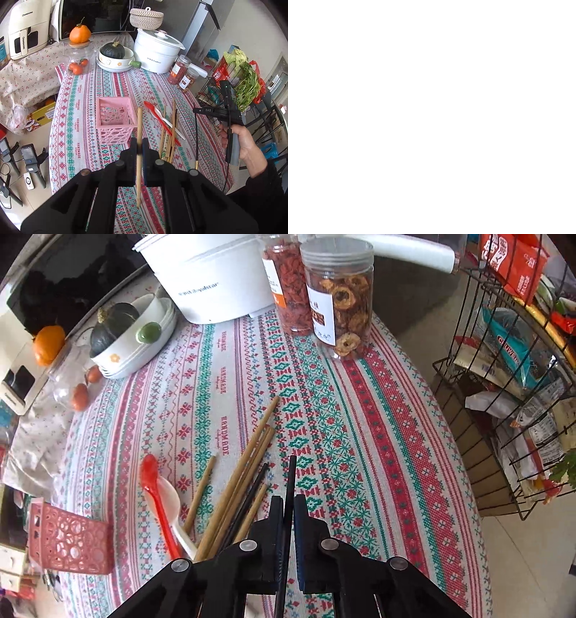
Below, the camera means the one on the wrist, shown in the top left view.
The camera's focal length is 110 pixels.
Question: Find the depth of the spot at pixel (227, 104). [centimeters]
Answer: 20.5cm, roughly.

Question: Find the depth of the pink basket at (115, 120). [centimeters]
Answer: 29.8cm, roughly.

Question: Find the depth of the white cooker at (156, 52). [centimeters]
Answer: 41.2cm, roughly.

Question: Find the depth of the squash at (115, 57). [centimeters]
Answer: 38.4cm, roughly.

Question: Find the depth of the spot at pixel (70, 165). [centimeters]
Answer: 20.4cm, roughly.

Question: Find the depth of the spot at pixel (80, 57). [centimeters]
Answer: 33.5cm, roughly.

